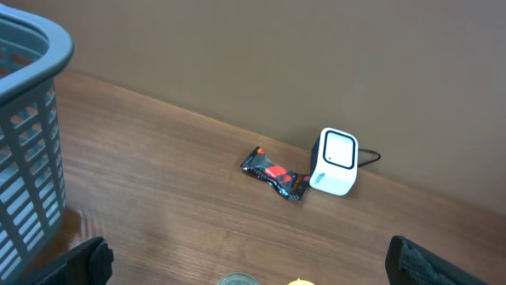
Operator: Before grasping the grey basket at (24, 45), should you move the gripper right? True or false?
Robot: false
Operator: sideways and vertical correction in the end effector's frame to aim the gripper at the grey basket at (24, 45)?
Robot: left 9.1 in, up 1.9 in
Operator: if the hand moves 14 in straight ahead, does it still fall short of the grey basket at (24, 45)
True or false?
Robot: false
